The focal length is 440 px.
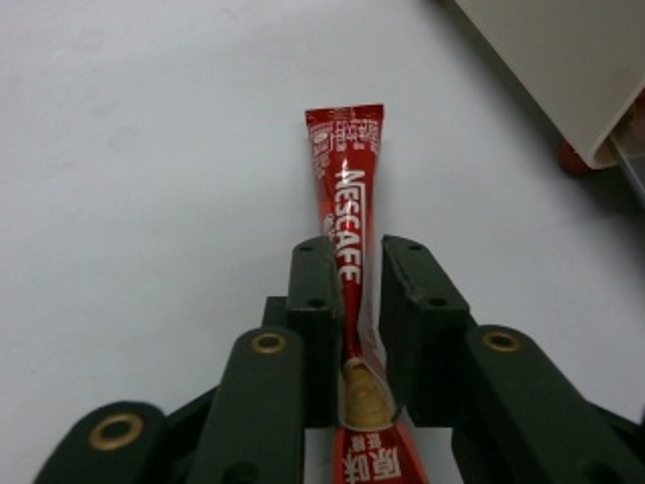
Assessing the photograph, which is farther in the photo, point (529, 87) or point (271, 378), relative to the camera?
point (529, 87)

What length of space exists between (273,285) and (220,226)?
0.086ft

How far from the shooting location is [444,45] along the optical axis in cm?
19.0

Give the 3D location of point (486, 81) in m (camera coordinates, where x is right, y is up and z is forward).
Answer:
(0.066, 0.065, 0.176)

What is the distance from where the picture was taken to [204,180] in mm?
144

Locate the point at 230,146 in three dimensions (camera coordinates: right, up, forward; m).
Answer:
(-0.032, 0.033, 0.153)

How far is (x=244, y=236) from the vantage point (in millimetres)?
131

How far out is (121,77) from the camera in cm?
17.3

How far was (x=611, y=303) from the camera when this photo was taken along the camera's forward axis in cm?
12.1

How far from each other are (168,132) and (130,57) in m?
0.05

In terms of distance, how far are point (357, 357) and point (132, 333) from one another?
0.06m

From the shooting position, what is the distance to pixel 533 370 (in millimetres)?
62

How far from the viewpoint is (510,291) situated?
0.403 ft

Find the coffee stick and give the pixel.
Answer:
(349,212)

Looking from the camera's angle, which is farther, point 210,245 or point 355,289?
point 210,245

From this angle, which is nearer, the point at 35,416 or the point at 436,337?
the point at 436,337

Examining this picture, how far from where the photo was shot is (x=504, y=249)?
0.429ft

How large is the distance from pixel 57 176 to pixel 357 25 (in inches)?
5.49
